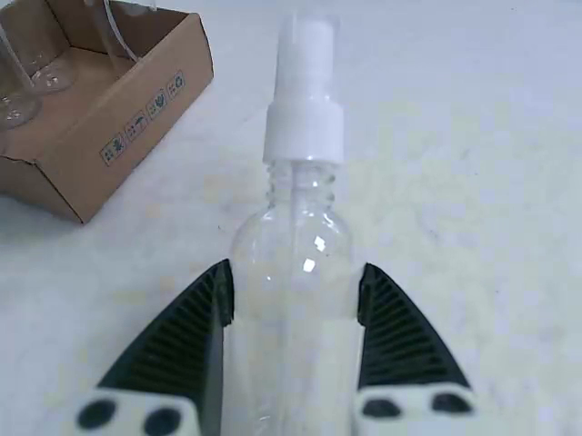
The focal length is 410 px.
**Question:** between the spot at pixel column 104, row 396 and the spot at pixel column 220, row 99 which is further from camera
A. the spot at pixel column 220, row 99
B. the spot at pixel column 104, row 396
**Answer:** A

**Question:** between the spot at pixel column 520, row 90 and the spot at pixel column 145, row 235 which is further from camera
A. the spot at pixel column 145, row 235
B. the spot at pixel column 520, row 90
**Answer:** B

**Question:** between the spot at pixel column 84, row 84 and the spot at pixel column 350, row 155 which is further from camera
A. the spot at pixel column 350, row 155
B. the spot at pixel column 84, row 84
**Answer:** B

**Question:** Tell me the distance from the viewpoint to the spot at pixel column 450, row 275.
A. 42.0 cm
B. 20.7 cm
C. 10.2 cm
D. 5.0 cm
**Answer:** B

